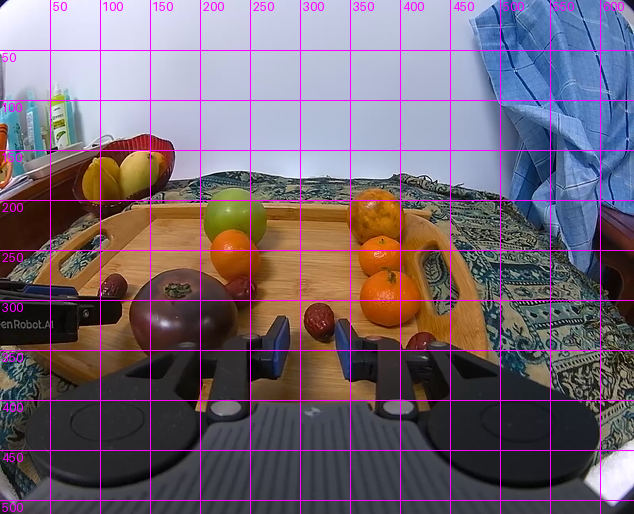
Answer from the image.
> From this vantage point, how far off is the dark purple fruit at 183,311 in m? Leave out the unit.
0.144
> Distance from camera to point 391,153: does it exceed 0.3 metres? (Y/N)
Y
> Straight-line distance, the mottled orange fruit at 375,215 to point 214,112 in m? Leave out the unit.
0.541
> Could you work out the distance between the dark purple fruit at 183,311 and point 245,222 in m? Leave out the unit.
0.118
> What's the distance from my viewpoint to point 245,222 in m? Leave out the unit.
0.247
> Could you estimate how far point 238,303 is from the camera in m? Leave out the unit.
0.200
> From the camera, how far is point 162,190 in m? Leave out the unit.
0.507
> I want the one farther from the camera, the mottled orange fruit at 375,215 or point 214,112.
point 214,112
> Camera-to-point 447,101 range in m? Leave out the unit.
0.550
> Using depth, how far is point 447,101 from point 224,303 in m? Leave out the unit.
0.641
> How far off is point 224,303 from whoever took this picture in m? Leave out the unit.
0.159
